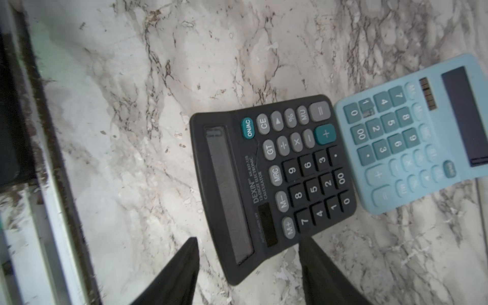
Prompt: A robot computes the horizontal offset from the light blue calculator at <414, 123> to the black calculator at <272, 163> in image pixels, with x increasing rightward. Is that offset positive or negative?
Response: Negative.

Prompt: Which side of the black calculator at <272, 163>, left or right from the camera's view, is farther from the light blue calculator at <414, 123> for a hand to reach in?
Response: Left.

